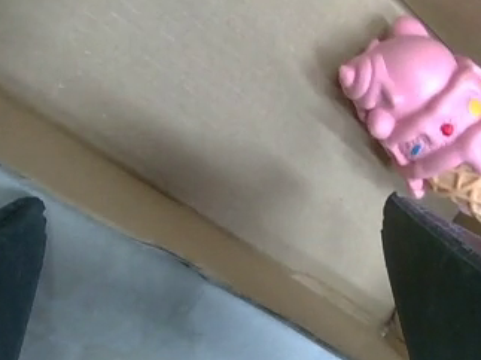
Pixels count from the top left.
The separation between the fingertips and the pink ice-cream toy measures 2.6 inches.
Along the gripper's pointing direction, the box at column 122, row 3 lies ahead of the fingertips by 1.7 inches.
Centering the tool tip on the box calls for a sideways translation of 0.9 inches to the left.
